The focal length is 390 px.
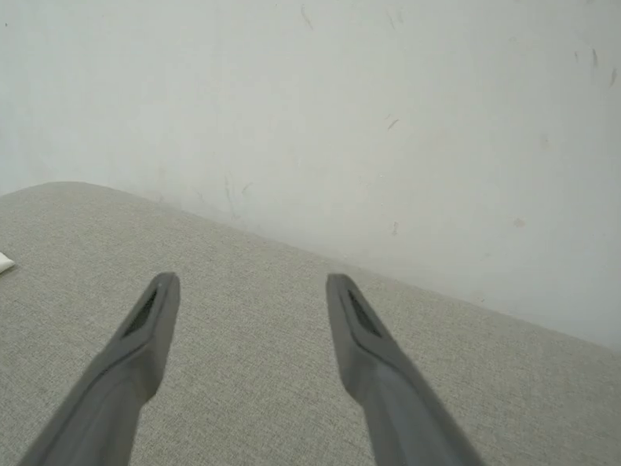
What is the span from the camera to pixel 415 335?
327mm

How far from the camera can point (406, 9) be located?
393 mm

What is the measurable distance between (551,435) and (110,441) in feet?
0.931

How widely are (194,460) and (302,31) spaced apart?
432 mm

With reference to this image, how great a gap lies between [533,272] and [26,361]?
0.492 metres

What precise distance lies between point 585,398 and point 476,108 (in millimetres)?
267

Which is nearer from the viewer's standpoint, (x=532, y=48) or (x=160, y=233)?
(x=532, y=48)

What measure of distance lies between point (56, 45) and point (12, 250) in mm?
456

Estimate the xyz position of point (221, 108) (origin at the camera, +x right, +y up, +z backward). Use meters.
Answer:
(-0.126, 0.176, -0.536)

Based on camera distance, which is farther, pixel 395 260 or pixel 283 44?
pixel 395 260

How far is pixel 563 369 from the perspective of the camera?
1.046ft

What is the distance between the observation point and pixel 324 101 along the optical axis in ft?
1.540

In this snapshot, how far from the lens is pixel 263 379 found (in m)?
0.261

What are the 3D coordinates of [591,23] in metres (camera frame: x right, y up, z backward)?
(0.231, 0.173, -0.343)

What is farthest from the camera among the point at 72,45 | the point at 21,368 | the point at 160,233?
the point at 72,45

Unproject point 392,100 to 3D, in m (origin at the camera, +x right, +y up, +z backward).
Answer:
(0.087, 0.144, -0.438)

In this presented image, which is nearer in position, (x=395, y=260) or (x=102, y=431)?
(x=102, y=431)

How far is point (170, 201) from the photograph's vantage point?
2.184ft

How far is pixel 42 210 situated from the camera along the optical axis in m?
0.451

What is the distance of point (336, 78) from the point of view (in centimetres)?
45.1

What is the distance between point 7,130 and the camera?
2.656ft

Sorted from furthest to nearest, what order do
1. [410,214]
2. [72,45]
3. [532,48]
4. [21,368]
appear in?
[72,45] > [410,214] > [532,48] > [21,368]

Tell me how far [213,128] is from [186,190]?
0.442 feet
